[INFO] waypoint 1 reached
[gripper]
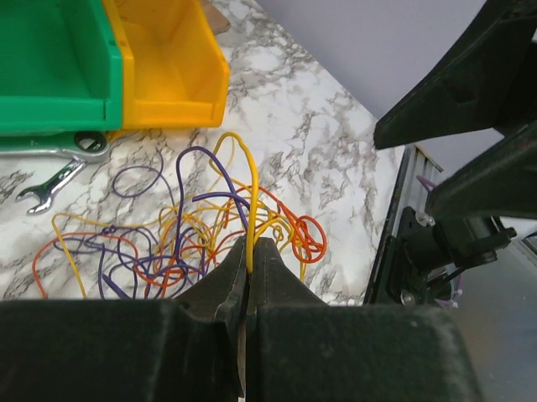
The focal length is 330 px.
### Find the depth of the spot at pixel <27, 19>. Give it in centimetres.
about 33.5 centimeters

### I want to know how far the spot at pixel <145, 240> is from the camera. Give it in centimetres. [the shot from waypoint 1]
about 31.9 centimeters

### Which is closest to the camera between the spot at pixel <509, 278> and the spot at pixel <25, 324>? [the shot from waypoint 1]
the spot at pixel <25, 324>

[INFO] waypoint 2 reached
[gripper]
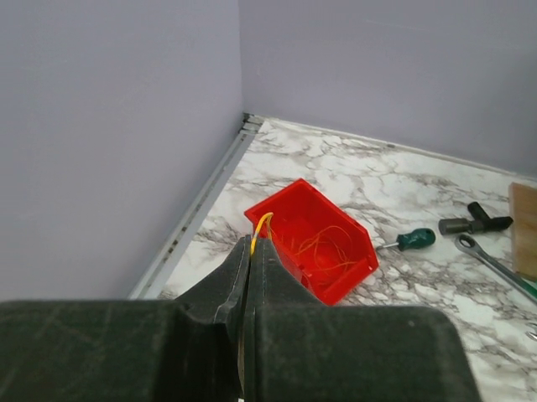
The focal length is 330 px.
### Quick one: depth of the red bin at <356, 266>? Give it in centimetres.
about 47.8 centimeters

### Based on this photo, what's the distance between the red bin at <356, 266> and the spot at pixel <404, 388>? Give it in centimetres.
about 46.8 centimeters

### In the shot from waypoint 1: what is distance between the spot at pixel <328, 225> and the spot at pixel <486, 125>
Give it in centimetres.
about 28.7 centimeters

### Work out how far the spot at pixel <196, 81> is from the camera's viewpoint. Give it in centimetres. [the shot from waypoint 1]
about 40.8 centimeters

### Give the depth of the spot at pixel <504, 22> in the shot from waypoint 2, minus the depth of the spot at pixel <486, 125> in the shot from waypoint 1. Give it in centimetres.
32.4 centimeters

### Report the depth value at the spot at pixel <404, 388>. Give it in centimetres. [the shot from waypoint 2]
about 2.9 centimeters

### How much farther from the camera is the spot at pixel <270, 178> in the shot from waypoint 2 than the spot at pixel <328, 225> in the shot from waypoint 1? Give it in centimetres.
18.3 centimeters

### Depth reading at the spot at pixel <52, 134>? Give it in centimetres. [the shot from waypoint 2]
about 32.2 centimeters

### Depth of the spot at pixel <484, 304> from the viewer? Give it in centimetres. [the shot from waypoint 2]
about 49.1 centimeters

